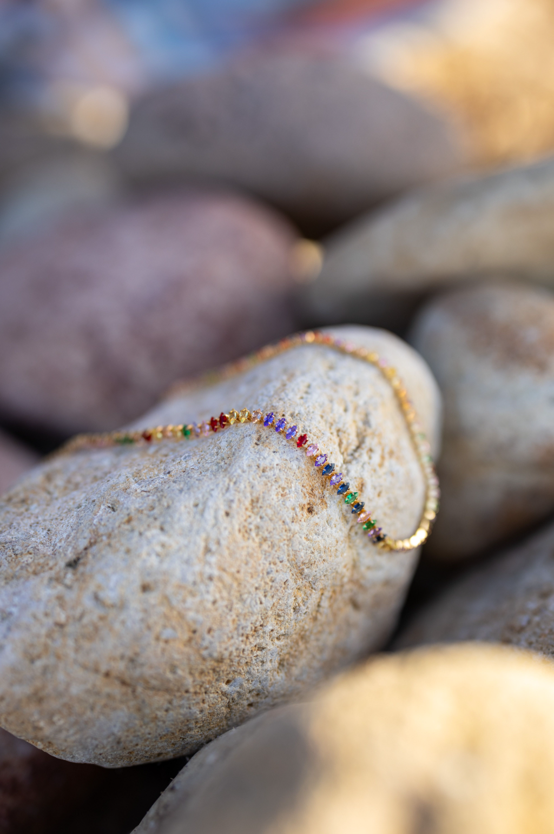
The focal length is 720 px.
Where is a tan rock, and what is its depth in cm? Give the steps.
Location: (292, 135)
Edge pixels: (129, 125), (457, 145)
Apparent size = √((457 − 129)² + (145 − 125)²) = 329 px
Physical size ≈ 11.1 cm
Depth = focal length × physical size / apparent size = 720 × 11.1 / 329 = 24.3 cm
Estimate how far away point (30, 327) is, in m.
0.20
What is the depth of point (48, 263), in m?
0.22
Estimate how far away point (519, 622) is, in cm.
14.1
